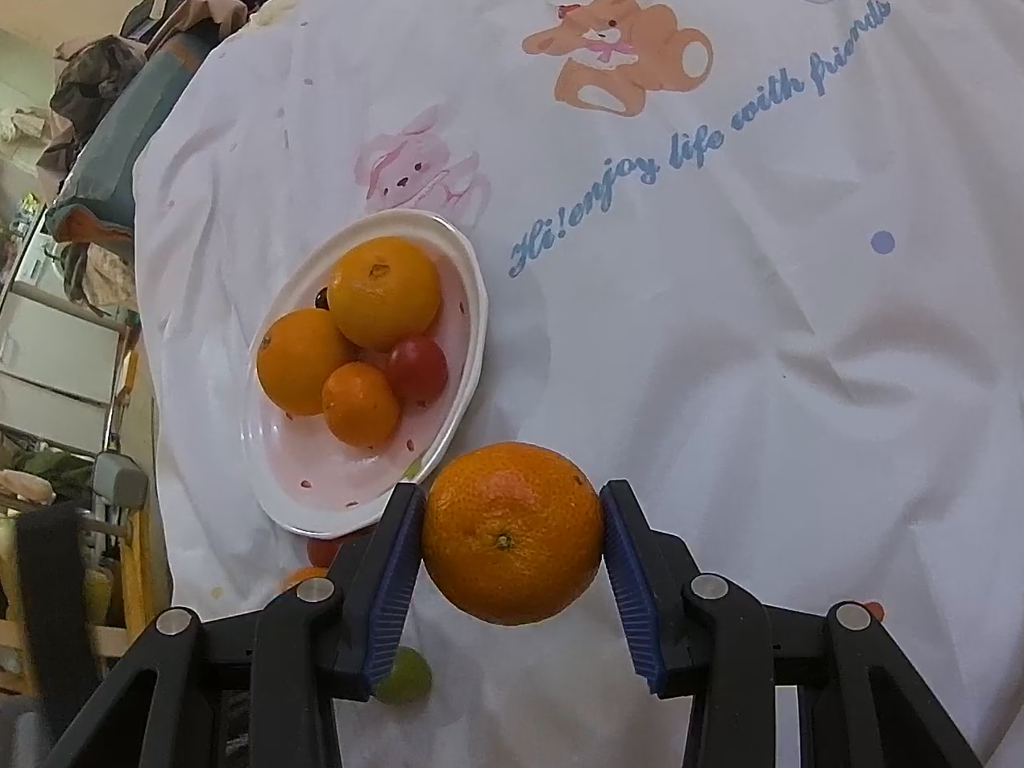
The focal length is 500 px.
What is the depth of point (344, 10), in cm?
46.4
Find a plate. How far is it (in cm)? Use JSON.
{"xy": [319, 486], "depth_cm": 27.0}
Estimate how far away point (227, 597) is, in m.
0.270
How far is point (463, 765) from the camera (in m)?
0.168
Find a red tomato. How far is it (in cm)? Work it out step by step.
Position in the image: (417, 362)
Opposite edges: (406, 400), (429, 338)
Size in pixels = sqrt((429 - 406)^2 + (400 - 338)^2) = 66 px
Real size: about 3.3 cm
Depth = focal length * real size / size in pixels = 500 * 3.3 / 66 = 25.0 cm
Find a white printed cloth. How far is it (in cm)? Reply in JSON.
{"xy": [802, 151], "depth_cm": 18.3}
